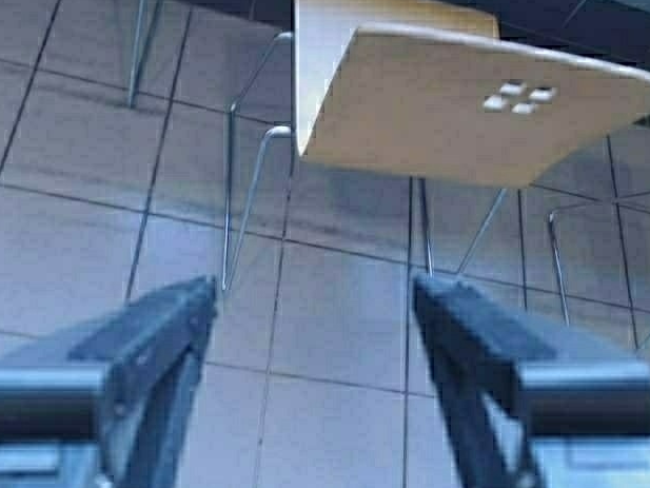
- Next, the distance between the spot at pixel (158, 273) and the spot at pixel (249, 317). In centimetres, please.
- 19 cm
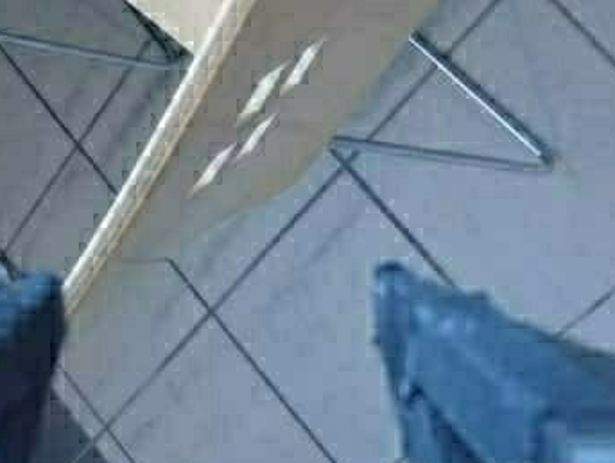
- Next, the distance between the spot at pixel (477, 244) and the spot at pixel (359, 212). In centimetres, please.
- 13 cm
